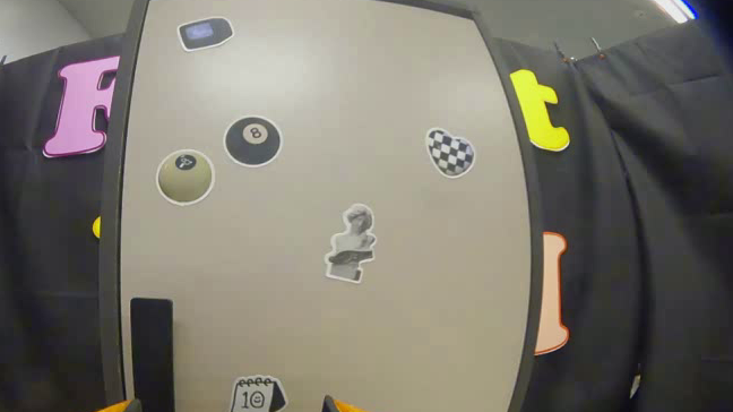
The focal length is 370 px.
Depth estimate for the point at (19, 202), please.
0.56 metres.

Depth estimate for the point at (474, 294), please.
0.30 metres.

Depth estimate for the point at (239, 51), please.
0.29 metres.

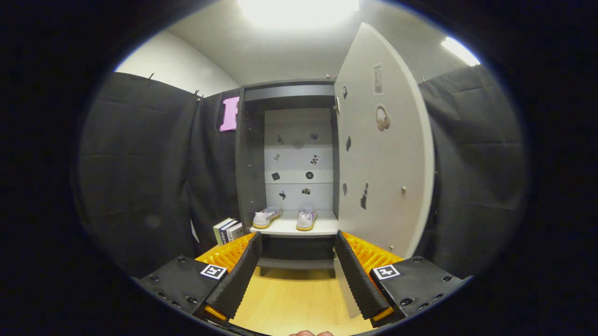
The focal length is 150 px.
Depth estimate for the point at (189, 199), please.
0.87 metres.

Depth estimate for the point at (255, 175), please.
0.63 metres.

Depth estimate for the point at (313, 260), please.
0.55 metres.

